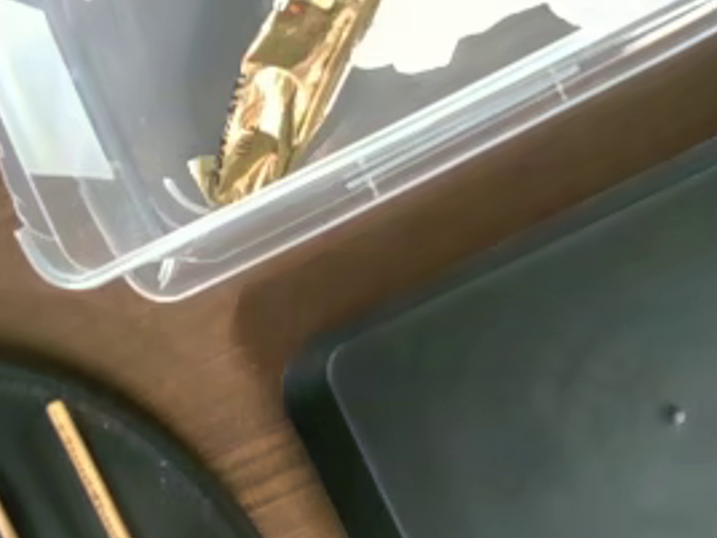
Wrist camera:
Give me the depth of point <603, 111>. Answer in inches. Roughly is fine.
It's about 14 in away.
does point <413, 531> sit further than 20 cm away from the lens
Yes.
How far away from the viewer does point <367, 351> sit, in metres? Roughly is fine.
0.38 m or so.
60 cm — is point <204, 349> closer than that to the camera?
Yes.
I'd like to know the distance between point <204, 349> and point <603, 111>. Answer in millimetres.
Roughly 199 mm in a straight line.
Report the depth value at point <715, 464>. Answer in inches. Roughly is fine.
Somewhere near 14 in.
